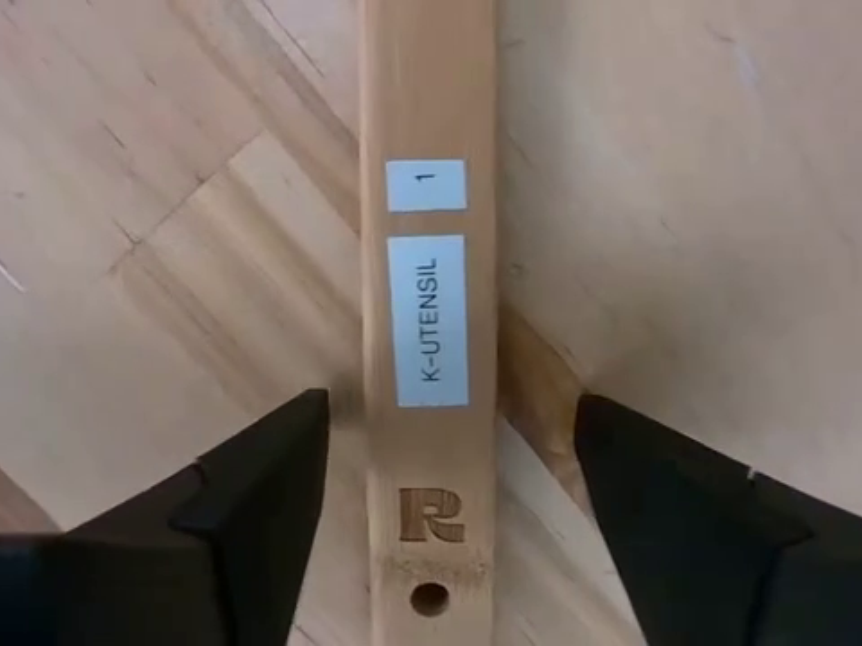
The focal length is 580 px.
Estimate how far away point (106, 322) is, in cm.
10.0
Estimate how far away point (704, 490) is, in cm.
6.9
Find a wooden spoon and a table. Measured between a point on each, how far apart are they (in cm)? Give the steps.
Wooden spoon: at (430, 214), depth ≈ 8.4 cm
Table: at (42, 180), depth ≈ 9.4 cm
Gap in the image plane ≈ 6.3 cm
Depth gap = 9.4 - 8.4 = 1.0 cm
Total distance = sqrt(gap in the image plane^2 + depth gap^2) = sqrt(6.3^2 + 1.0^2) = 6.4 cm
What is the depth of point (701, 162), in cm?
8.8
